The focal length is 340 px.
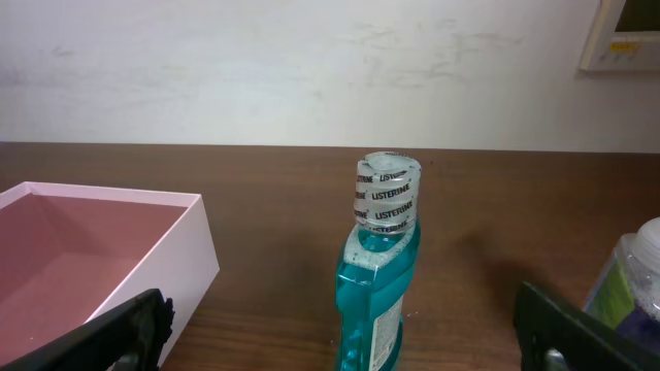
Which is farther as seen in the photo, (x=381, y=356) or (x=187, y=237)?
(x=187, y=237)

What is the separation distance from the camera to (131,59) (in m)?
0.582

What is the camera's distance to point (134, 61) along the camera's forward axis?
1.916ft

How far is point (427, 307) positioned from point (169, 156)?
513mm

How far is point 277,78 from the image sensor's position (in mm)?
580

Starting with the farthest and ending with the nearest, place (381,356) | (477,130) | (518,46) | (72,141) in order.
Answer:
(72,141) > (477,130) > (518,46) > (381,356)

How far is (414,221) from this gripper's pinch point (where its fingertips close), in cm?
9.5

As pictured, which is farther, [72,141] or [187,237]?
[72,141]

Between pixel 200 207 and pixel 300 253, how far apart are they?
0.122 m

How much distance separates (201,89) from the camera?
0.598 meters

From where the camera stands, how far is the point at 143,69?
1.935 feet

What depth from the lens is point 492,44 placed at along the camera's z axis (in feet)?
1.726

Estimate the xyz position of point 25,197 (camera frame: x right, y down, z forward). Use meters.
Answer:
(-0.300, 0.013, 0.329)

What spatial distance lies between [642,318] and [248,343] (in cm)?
26.7

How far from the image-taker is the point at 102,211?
1.092 ft

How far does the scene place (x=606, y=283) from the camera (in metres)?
0.222

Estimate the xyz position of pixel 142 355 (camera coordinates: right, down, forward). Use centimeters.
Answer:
(-4.7, 4.3, 8.4)

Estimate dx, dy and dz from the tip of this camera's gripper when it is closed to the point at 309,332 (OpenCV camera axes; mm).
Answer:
(-15, 92, 191)

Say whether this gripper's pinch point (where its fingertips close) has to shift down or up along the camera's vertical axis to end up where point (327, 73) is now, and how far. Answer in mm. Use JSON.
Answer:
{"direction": "up", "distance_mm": 224}

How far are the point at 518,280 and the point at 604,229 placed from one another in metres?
0.168

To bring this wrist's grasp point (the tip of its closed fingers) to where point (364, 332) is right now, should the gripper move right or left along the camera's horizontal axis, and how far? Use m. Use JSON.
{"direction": "right", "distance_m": 0.020}

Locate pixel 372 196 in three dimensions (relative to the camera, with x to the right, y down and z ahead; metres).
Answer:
(0.022, 0.006, 0.162)

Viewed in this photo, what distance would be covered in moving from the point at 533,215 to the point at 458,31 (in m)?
0.302

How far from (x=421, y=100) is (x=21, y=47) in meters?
0.710

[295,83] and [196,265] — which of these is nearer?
[196,265]

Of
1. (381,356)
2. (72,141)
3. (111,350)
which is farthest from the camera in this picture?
(72,141)

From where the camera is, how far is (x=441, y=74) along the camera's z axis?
554 millimetres
